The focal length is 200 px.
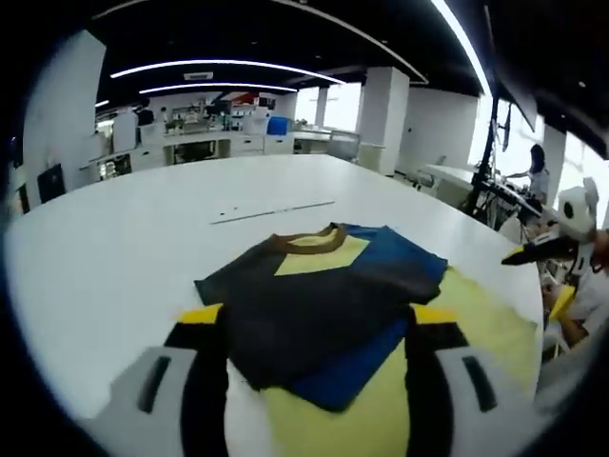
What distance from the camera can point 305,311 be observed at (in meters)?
0.20

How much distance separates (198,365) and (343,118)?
6079mm

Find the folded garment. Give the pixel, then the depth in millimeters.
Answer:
[314, 295], 223 millimeters

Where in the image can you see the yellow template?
(485, 314)

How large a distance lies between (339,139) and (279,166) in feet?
7.03

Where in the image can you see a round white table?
(114, 257)

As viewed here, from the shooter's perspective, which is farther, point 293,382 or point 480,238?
point 480,238

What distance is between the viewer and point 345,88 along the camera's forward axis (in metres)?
4.87

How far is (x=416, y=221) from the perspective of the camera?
1.535ft

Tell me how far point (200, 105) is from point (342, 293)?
6614 millimetres

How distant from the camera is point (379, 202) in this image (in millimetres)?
546

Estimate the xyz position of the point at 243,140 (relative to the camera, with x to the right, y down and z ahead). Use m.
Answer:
(-0.809, -0.973, 2.066)

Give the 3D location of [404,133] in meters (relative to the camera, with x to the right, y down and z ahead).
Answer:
(2.311, -2.316, 4.345)

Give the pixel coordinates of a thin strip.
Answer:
(271, 211)

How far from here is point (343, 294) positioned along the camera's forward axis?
0.23 meters

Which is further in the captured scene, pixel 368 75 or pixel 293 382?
pixel 368 75

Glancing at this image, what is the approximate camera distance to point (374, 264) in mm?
287

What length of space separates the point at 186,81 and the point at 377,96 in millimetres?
5580

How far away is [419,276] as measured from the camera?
26.6 centimetres

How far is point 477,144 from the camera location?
9.972 feet

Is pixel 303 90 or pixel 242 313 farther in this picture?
pixel 303 90
